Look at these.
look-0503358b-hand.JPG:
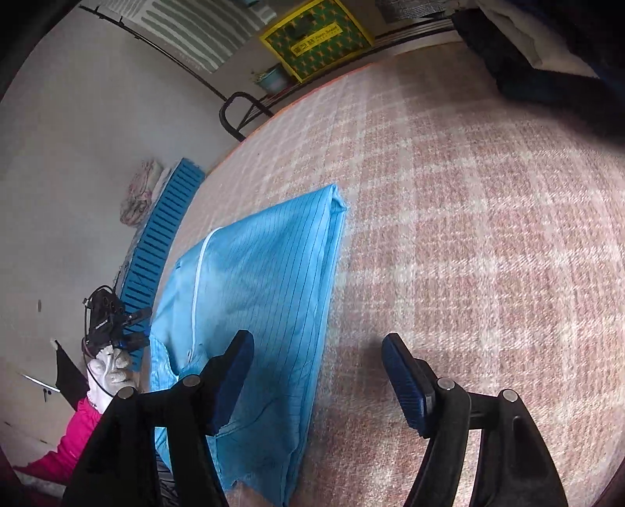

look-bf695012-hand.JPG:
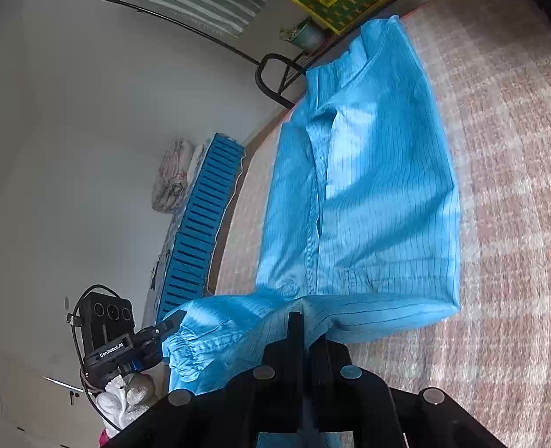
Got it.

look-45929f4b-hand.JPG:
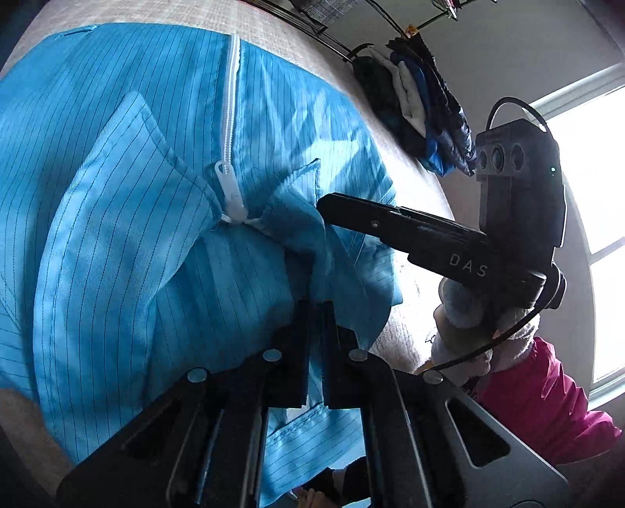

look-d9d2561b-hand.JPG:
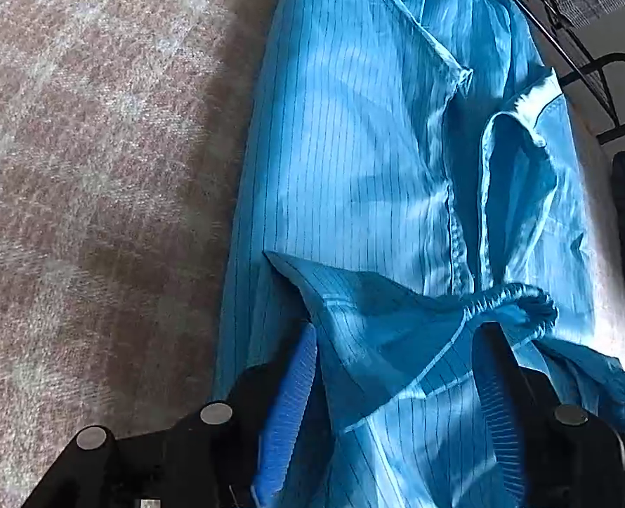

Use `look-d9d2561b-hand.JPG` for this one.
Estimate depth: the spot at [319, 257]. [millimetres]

176mm

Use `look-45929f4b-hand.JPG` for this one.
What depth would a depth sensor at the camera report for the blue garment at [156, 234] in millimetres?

71mm

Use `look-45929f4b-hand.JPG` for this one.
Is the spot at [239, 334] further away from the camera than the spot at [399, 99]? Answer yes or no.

No

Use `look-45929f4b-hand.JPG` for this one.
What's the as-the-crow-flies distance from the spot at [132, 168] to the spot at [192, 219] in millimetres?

31mm

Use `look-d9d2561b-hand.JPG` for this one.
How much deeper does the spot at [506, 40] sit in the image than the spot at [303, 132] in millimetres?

147mm

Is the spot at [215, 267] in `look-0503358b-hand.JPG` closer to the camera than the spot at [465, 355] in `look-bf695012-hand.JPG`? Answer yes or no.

No

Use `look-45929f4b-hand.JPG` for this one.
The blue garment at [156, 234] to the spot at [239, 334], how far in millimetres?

52mm

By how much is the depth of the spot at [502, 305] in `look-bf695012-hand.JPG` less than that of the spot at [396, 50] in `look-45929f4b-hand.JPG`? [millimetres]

265mm

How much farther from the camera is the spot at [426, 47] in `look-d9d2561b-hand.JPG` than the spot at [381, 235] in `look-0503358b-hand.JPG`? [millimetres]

79mm

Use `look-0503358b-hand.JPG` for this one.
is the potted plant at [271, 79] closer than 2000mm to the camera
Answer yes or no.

Yes

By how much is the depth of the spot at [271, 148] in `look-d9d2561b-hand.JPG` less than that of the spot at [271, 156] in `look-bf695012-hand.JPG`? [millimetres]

468mm

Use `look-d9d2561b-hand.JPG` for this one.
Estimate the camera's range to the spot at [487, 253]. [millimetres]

243mm

